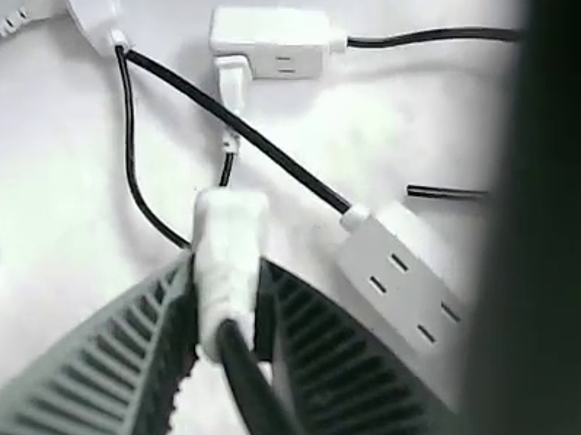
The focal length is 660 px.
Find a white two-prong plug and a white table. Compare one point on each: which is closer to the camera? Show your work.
White two-prong plug: pixel (229, 223), depth ≈ 12.4 cm
White table: pixel (9, 130), depth ≈ 25.6 cm
Depths: 12.4 < 25.6
Answer: white two-prong plug
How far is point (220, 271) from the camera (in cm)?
11.8
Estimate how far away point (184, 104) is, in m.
0.248
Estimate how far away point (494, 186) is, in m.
0.224
